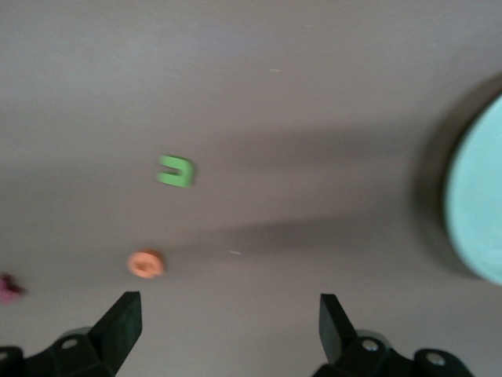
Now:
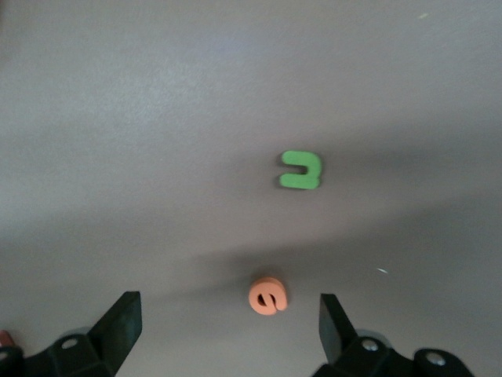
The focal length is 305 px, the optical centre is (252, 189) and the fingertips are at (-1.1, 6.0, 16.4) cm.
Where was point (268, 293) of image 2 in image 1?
[145, 262]
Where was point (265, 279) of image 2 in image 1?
[145, 251]
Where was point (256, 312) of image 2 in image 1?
[134, 274]
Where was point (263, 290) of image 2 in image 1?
[142, 259]
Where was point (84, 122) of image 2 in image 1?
out of view
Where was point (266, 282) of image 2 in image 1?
[145, 253]
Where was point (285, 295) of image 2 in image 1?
[161, 265]
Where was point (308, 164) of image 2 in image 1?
[181, 168]
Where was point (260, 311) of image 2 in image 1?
[138, 274]
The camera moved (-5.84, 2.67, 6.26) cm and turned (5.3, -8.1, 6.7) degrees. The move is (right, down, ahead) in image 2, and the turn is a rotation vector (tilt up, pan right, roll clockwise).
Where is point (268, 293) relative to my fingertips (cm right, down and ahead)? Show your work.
In image 1: (145, 262)
Lens distortion: small
Without the rotation = (145, 262) rotated by (-5.3, 8.1, -6.7) degrees = (200, 299)
Disparity in x = 200 - 268 = -68 px
Pixels from centre = 200 - 252 = -52 px
Depth = (focal length * move right - pixels from centre * move ahead) / disparity = (305 * (-5.84) - (-52) * 6.26) / (-68) = (-1781.2 - (-325.52)) / (-68) = -1455.68 / (-68) = 21.4 cm
Right of the camera = (x - centre x) * depth / focal length = (268 - 252) * 21.4 / 305 = 1.1 cm
Down from the camera = (y - centre y) * depth / focal length = (293 - 189) * 21.4 / 305 = 7.3 cm
From the fingertips = (right, down, depth) - fingertips = (1.1, 7.3, 21.4) - (-1.1, 6.0, 16.4) = (2.2, 1.3, 5.0) cm
Would the fingertips close on that exact spot? no
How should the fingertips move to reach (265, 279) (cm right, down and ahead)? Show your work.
In image 1: (145, 251)
Lens distortion: small
Without the rotation = (145, 251) rotated by (-5.3, 8.1, -6.7) degrees = (199, 288)
Disparity in x = 199 - 265 = -66 px
Pixels from centre = 199 - 252 = -53 px
Depth = (focal length * move right - pixels from centre * move ahead) / disparity = (305 * (-5.84) - (-53) * 6.26) / (-66) = (-1781.2 - (-331.78)) / (-66) = -1449.42 / (-66) = 22.0 cm
Right of the camera = (x - centre x) * depth / focal length = (265 - 252) * 22.0 / 305 = 0.9 cm
Down from the camera = (y - centre y) * depth / focal length = (279 - 189) * 22.0 / 305 = 6.5 cm
From the fingertips = (right, down, depth) - fingertips = (0.9, 6.5, 22.0) - (-1.1, 6.0, 16.4) = (2.0, 0.5, 5.6) cm
Would the fingertips close on that exact spot? no
